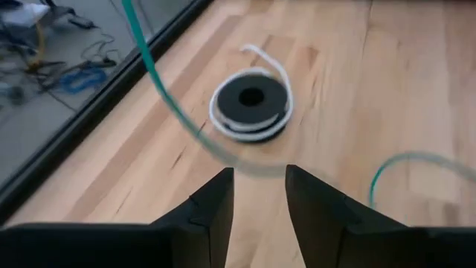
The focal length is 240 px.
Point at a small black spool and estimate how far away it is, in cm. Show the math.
Location: (251, 100)
Endpoints: (216, 103), (285, 103)
Span in pixels = 285 − 216 = 69 px
Actual span ≈ 6.6 cm
Depth = focal length × actual span ÷ span in pixels = 240 × 6.6 ÷ 69 = 23.0 cm
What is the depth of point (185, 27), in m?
0.393
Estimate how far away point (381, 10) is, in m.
0.348
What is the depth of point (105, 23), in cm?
217.9
